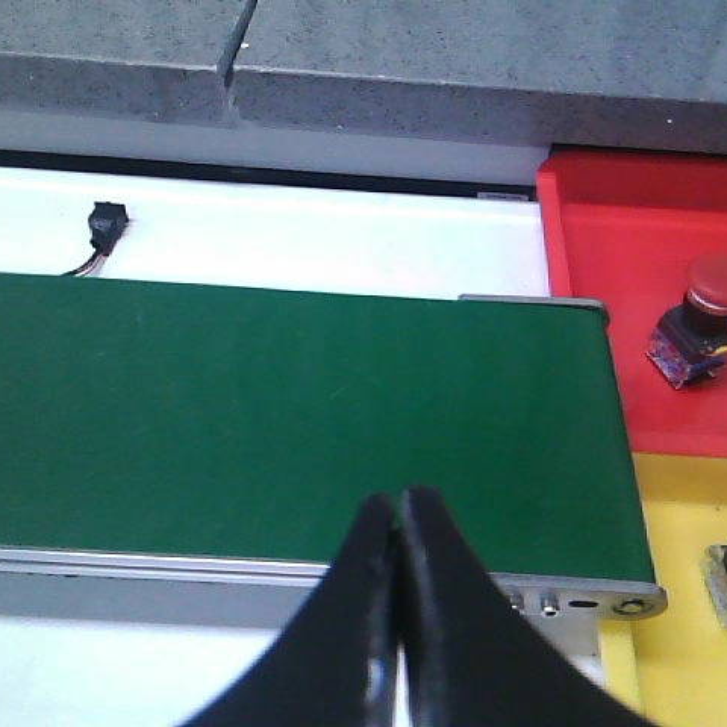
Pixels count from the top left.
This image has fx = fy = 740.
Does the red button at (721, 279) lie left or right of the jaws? My answer: right.
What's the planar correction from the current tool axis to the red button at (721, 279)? You'd move 0.168 meters right and 0.035 meters down.
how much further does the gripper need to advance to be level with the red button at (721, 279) Around 0.285 meters forward.
